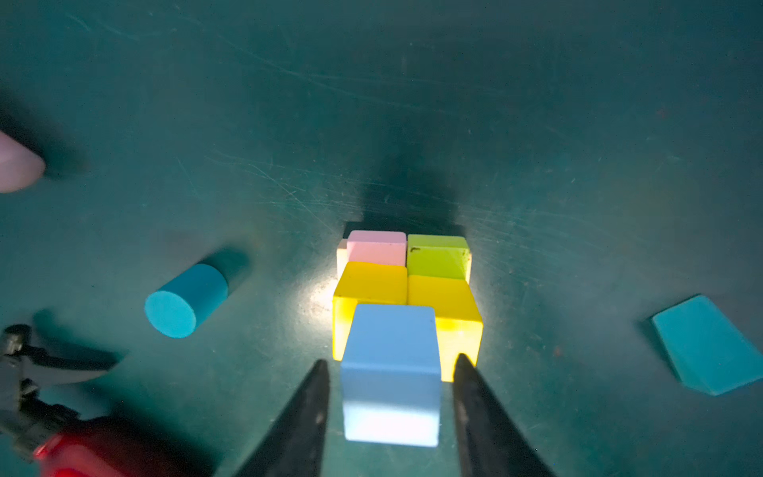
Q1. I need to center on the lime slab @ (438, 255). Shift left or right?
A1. right

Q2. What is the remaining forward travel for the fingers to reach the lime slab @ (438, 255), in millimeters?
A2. 47 millimeters more.

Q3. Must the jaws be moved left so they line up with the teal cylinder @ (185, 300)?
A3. yes

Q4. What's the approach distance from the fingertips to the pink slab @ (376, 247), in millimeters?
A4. 50 millimeters or so.

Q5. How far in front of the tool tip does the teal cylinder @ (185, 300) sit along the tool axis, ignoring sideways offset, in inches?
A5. About 2.1 inches.

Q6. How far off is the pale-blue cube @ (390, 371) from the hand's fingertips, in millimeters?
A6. About 19 millimeters.

